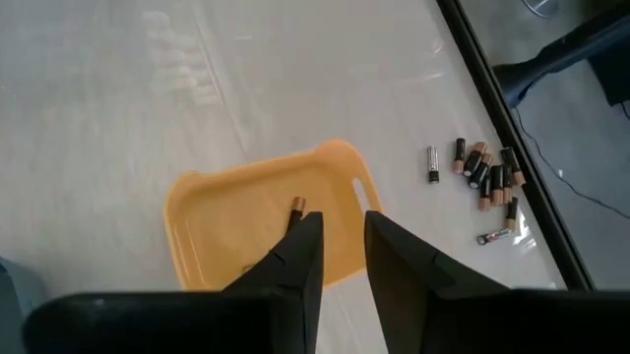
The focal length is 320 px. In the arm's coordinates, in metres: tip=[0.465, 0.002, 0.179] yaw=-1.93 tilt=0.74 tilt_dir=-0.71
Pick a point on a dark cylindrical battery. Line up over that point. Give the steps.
Dark cylindrical battery: at (473, 161)
Spot straight below the gripper: (263, 263)
Gap right in the picture ≈ 0.239 m
Gap up in the picture ≈ 0.120 m
Picture right, in the arm's axes = (cos(yaw), sin(yaw)) = (cos(-1.93), sin(-1.93)) = (-0.352, -0.936)
Picture up, in the arm's axes = (-sin(yaw), cos(yaw)) = (0.936, -0.352)
Move = gap right * picture right + gap up * picture up = 0.239 * (-0.352, -0.936) + 0.120 * (0.936, -0.352) = (0.028, -0.266) m
Target = tip + move = (0.465, 0.002) + (0.028, -0.266) = (0.493, -0.264) m
Distance to move = sqrt(0.028^2 + (-0.266)^2) = 0.267 m
Lined up before the move (within 0.02 m)? 0.267 >= 0.02, so no
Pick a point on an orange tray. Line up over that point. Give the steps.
Orange tray: at (228, 206)
Spot straight below the gripper: (263, 263)
Gap right in the picture ≈ -0.033 m
Gap up in the picture ≈ 0.045 m
Picture right, in the arm's axes = (cos(yaw), sin(yaw)) = (cos(-1.93), sin(-1.93)) = (-0.352, -0.936)
Picture up, in the arm's axes = (-sin(yaw), cos(yaw)) = (0.936, -0.352)
Move = gap right * picture right + gap up * picture up = -0.033 * (-0.352, -0.936) + 0.045 * (0.936, -0.352) = (0.054, 0.015) m
Target = tip + move = (0.465, 0.002) + (0.054, 0.015) = (0.519, 0.017) m
Distance to move = sqrt(0.054^2 + 0.015^2) = 0.056 m
Lined up before the move (within 0.02 m)? 0.056 >= 0.02, so no
